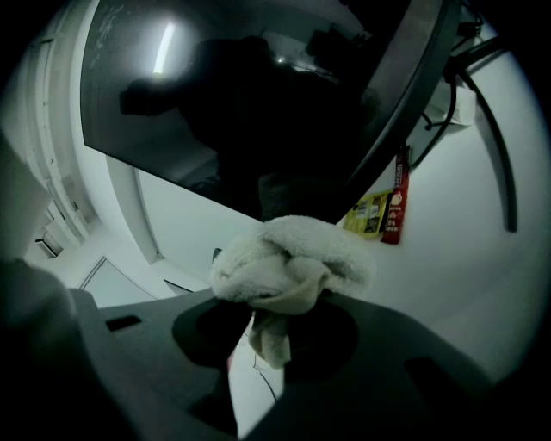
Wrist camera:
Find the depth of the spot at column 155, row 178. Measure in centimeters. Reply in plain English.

The spot at column 155, row 178 is at a depth of 56.4 cm.

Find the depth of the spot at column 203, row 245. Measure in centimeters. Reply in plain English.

The spot at column 203, row 245 is at a depth of 80.7 cm.

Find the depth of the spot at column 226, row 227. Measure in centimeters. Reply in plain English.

The spot at column 226, row 227 is at a depth of 66.9 cm.

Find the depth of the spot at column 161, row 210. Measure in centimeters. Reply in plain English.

The spot at column 161, row 210 is at a depth of 70.6 cm.

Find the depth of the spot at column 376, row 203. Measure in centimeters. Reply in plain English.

The spot at column 376, row 203 is at a depth of 16.9 cm.

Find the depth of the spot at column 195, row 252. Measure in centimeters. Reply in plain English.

The spot at column 195, row 252 is at a depth of 90.0 cm.

